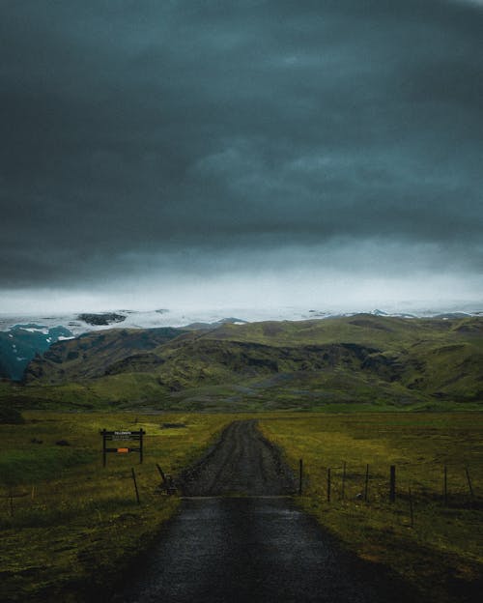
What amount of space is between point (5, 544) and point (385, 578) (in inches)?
625

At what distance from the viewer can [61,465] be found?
4981cm

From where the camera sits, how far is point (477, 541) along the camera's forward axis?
74.8 feet

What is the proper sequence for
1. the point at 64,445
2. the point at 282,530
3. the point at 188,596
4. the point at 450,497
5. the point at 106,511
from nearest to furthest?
the point at 188,596 → the point at 282,530 → the point at 106,511 → the point at 450,497 → the point at 64,445

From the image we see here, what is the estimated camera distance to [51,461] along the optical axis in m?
49.5

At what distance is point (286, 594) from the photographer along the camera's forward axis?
491 inches

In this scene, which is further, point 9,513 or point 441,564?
point 9,513

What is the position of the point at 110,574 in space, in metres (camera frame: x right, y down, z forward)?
(-4.22, 8.80, 14.06)

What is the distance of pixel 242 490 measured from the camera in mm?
32750

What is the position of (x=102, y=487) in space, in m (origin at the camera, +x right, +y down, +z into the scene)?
(-10.61, 14.23, 33.38)

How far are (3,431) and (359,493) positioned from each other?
67.1 meters

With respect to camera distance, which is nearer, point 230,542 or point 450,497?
point 230,542

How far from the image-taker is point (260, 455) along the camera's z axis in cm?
5625

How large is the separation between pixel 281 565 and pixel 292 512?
9.80m

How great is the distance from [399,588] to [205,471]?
3236 centimetres

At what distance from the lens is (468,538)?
23.3 meters

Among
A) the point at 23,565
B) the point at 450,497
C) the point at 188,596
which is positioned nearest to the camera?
the point at 188,596

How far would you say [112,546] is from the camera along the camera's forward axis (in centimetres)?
1722

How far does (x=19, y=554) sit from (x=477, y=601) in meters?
16.2

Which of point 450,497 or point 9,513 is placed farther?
point 450,497

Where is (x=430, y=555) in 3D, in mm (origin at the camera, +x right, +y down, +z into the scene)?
(7381, 9911, 17047)

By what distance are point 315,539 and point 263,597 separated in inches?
271

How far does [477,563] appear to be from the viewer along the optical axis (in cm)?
1655
